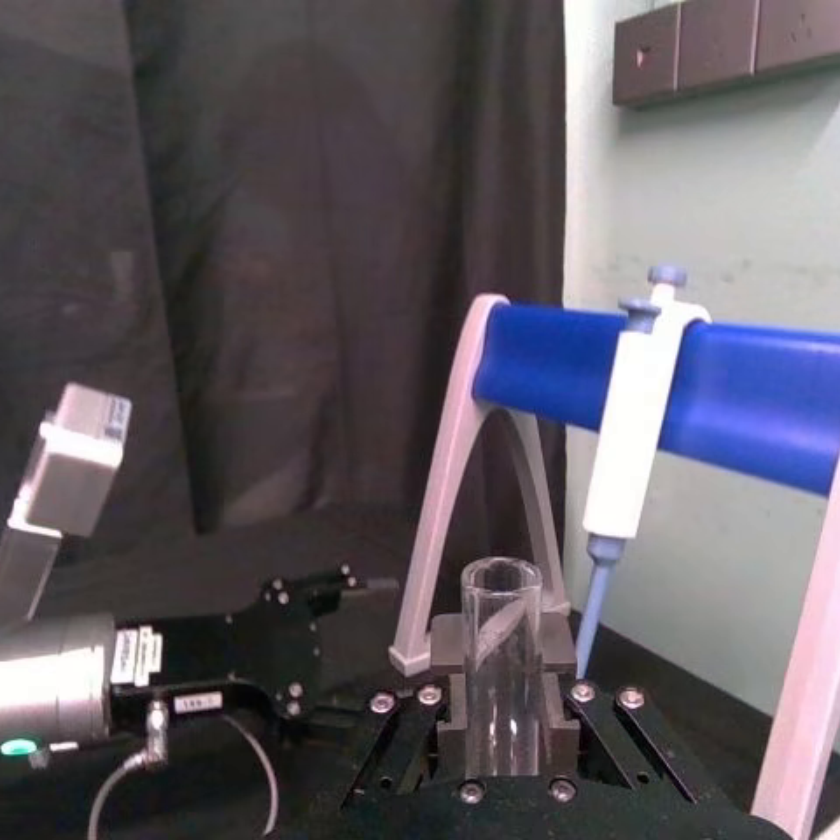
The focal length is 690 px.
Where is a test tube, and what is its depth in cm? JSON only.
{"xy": [499, 674], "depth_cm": 14.2}
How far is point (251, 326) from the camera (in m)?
0.75
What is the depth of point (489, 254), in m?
0.85
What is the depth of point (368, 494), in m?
0.87
